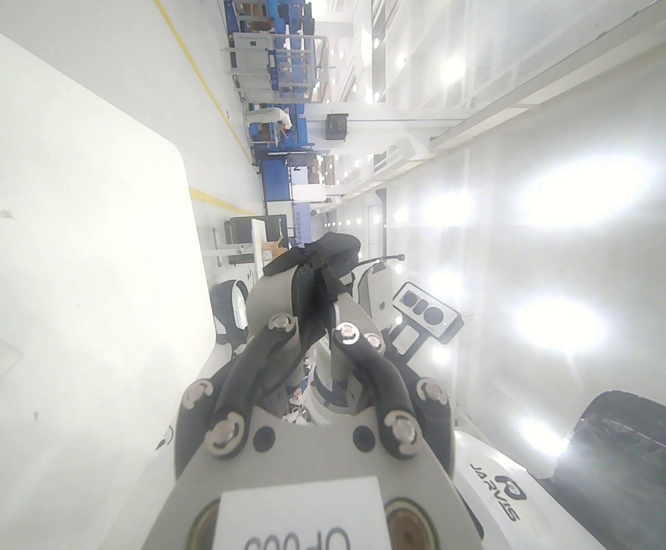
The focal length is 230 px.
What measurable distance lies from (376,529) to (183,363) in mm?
622

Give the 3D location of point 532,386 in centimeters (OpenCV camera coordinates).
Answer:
(348.1, 184.7, 380.5)

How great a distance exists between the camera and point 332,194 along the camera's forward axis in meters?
6.947

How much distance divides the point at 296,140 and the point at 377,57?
2.766 meters

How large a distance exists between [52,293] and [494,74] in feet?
18.843

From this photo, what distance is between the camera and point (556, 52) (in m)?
3.075

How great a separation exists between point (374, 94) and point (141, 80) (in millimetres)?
5775

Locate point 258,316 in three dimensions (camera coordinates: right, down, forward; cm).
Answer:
(-2.9, 2.0, 10.9)

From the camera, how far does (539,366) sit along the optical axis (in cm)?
370.7

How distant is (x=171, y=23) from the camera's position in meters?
2.167

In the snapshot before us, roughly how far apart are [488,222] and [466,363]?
2.881 meters

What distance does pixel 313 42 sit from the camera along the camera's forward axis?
4.457 metres

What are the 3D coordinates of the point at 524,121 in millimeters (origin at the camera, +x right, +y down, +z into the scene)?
(3279, -2446, 3729)

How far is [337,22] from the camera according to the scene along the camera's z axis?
5.131 meters

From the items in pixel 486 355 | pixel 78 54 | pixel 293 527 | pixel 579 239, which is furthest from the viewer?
pixel 486 355

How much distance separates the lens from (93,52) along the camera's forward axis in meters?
1.263

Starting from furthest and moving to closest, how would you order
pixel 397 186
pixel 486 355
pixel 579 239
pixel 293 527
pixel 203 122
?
pixel 397 186
pixel 486 355
pixel 579 239
pixel 203 122
pixel 293 527

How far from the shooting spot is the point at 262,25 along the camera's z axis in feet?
13.939

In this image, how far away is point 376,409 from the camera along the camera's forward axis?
2.74 inches

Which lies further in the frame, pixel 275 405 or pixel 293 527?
pixel 275 405

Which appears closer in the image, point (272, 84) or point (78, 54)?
point (78, 54)

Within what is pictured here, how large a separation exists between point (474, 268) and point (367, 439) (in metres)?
5.404

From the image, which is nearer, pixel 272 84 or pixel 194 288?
pixel 194 288
